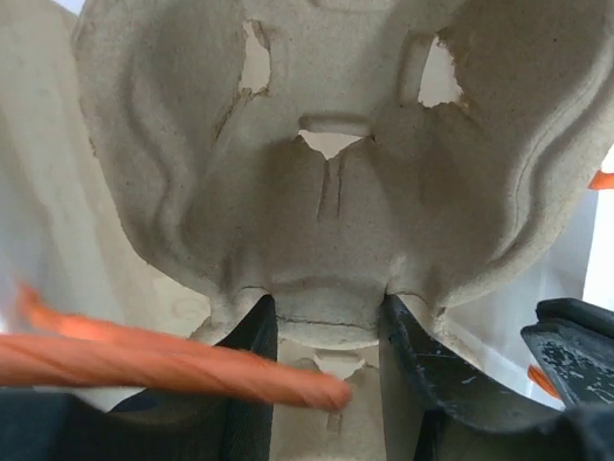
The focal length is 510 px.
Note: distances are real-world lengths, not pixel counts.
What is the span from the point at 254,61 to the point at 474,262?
78 millimetres

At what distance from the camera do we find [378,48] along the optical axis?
0.133 m

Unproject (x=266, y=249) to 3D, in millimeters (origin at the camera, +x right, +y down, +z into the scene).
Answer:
(-11, 6, 145)

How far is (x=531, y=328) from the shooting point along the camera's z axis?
13.0 cm

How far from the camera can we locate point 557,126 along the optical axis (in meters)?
0.105

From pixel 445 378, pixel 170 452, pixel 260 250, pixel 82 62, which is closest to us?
pixel 170 452

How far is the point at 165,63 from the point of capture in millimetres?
114

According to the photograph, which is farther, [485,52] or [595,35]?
[485,52]

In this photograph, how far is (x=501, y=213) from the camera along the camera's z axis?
12.1 cm

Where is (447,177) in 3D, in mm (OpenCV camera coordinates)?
(38, -14, 137)

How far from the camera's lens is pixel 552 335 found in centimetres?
12.5

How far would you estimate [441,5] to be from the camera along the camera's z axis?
4.77 inches

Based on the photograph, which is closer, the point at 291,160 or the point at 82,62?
the point at 82,62

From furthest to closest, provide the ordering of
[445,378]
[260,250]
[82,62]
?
[260,250], [82,62], [445,378]

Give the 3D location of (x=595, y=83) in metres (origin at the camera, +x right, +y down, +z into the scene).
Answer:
(0.056, -0.029, 0.096)

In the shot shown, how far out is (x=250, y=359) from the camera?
3.69 inches

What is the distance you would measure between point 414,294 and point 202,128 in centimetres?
7.2

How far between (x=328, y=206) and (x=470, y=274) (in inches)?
1.75

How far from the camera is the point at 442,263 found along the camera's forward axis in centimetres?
13.6

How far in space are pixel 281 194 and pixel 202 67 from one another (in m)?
0.042

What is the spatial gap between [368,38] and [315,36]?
0.014m

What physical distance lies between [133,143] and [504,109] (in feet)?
0.279

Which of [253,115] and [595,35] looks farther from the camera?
[253,115]
